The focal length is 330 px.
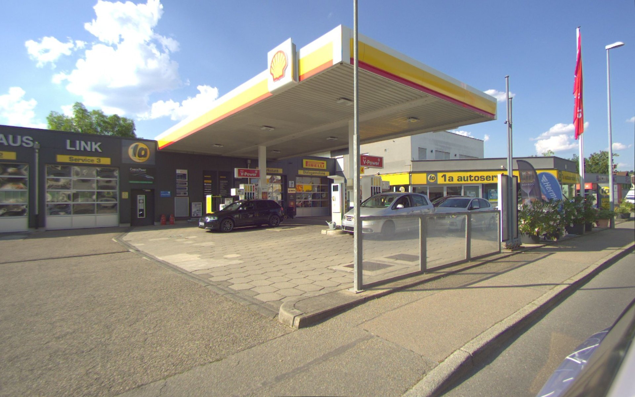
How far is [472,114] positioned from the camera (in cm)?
1419

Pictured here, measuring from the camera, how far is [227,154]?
23.5 meters

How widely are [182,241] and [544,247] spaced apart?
11260mm

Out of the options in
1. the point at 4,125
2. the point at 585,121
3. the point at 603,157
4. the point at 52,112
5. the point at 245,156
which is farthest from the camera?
the point at 603,157

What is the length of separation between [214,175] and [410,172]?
45.8 ft

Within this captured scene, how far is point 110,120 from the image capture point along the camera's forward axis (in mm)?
33314

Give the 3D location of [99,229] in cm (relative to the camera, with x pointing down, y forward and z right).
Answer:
(172, 1670, -1089)

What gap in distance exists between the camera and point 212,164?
22.8 meters

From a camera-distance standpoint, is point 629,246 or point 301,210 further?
point 301,210

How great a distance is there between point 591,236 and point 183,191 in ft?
67.9

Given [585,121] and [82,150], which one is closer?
[585,121]

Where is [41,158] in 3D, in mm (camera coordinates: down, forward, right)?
(-1815, 16960, -14064)

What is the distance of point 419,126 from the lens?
16.0m

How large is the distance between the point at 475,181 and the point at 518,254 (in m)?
17.3

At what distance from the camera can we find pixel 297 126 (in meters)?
15.6

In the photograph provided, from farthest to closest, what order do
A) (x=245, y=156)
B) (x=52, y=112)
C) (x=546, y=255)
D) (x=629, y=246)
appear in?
(x=52, y=112) → (x=245, y=156) → (x=629, y=246) → (x=546, y=255)

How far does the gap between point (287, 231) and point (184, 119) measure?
26.6 feet

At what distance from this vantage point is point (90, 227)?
1850 centimetres

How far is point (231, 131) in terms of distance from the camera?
54.6 ft

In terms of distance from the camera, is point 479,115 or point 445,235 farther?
point 479,115

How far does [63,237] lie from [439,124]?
17.3 metres

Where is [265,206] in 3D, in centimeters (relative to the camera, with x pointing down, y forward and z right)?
(57, 1640, -238)

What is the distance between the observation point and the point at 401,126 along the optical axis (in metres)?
16.0
